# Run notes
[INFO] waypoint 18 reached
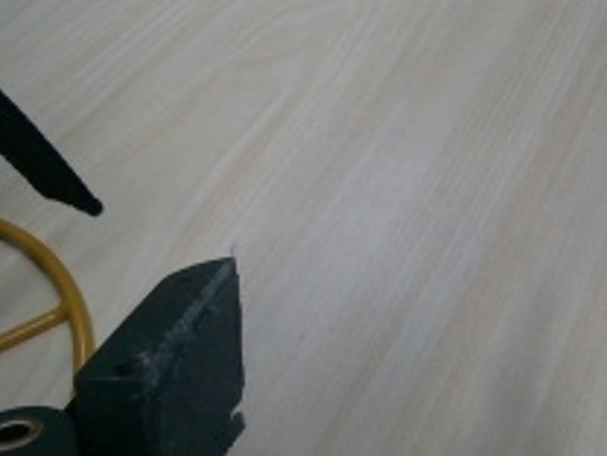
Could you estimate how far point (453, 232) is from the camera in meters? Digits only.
0.186

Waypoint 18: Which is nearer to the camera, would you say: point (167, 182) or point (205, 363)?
point (205, 363)

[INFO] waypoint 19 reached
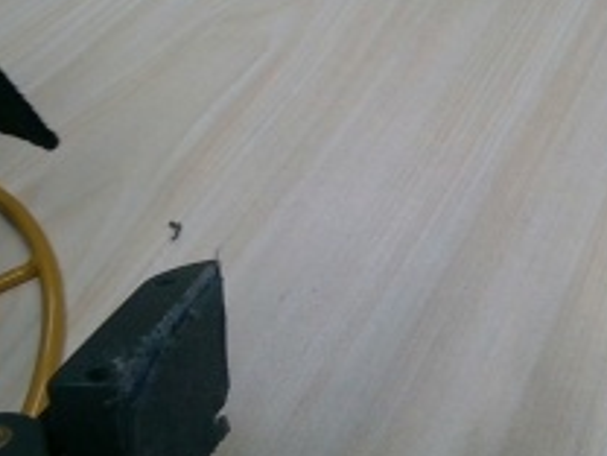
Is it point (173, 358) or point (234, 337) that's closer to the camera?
point (173, 358)

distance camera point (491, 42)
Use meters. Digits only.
0.215

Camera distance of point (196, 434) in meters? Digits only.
0.087

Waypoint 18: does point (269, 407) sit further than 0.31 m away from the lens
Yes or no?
no

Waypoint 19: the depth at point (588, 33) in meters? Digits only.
0.211

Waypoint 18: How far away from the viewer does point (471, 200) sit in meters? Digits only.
0.193

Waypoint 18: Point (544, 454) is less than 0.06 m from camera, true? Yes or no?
no

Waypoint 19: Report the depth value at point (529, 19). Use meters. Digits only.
0.220

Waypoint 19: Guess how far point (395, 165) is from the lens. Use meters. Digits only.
0.187

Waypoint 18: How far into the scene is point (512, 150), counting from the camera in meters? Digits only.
0.203

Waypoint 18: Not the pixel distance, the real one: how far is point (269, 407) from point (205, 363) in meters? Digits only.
0.080

